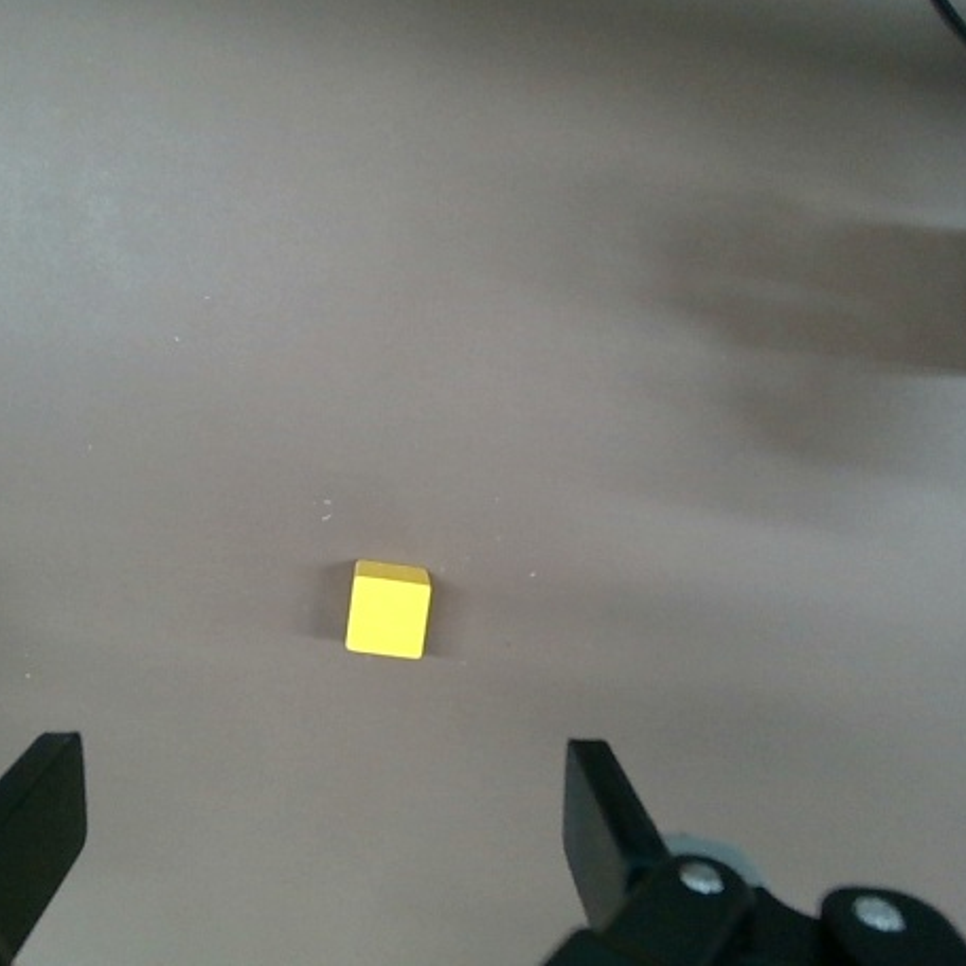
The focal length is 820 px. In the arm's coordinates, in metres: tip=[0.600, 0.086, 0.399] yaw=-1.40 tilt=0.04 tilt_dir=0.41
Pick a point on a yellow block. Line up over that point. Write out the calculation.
Yellow block: at (388, 611)
Spot straight below the gripper: (371, 504)
Error right in the picture ≈ 0.011 m
Error up in the picture ≈ -0.063 m
Picture right, in the arm's axes = (cos(yaw), sin(yaw)) = (cos(-1.40), sin(-1.40)) = (0.170, -0.985)
Picture up, in the arm's axes = (-sin(yaw), cos(yaw)) = (0.985, 0.170)
Move = error right × picture right + error up × picture up = 0.011 × (0.170, -0.985) + (-0.063) × (0.985, 0.170) = (-0.060, -0.022) m
New position = tip + move = (0.600, 0.086) + (-0.060, -0.022) = (0.540, 0.064) m
Length of the move = √((-0.060)² + (-0.022)²) = 0.064 m
Lined up to begin with (within 0.02 m)? 0.064 ≥ 0.02, so no
